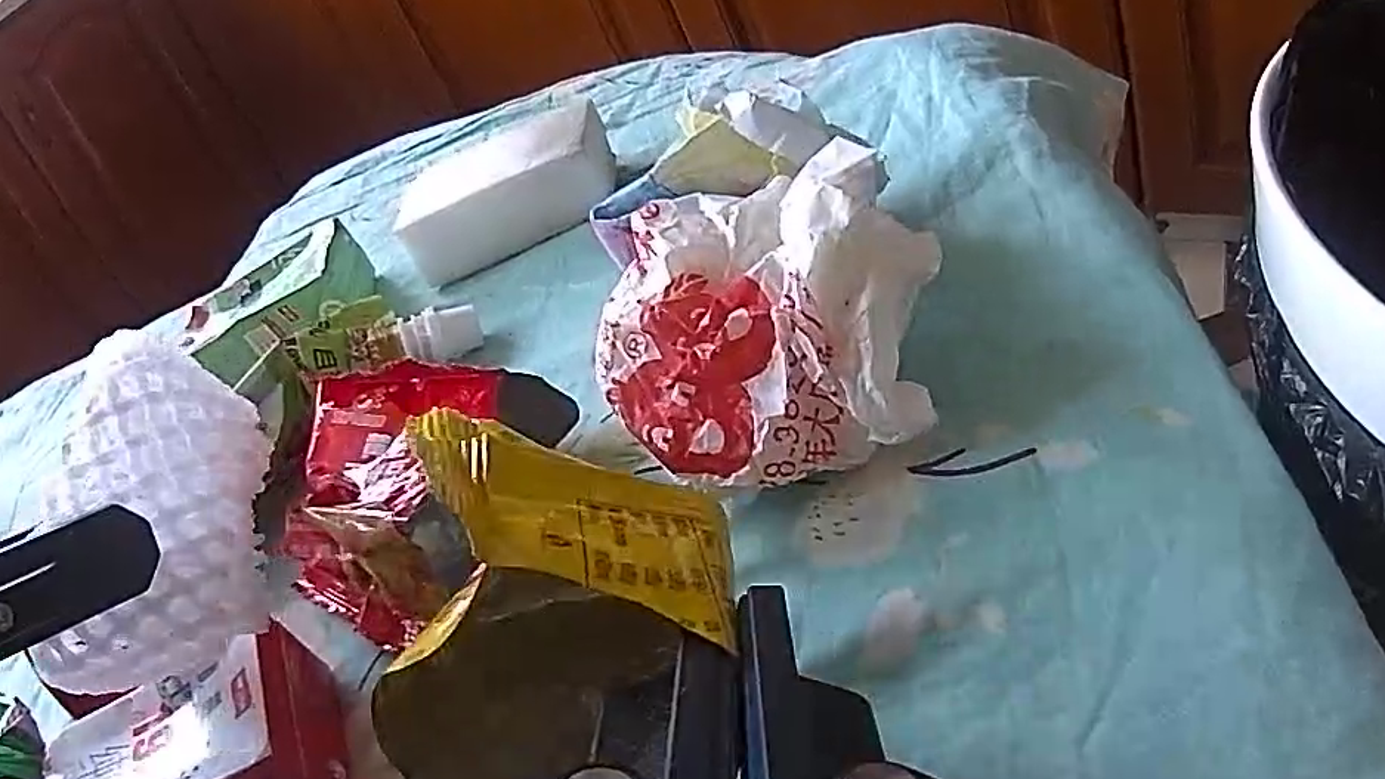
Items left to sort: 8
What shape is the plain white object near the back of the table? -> It is a rectangular block.
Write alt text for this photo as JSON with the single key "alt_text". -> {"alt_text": "Crumpled wrappers, bags and boxes on a light blue-green cloth, with a bin at the right and wooden panels behind."}
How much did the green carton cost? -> Can't tell from the photo.
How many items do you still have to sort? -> I still have 8 items to sort.
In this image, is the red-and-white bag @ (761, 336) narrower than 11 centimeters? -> yes
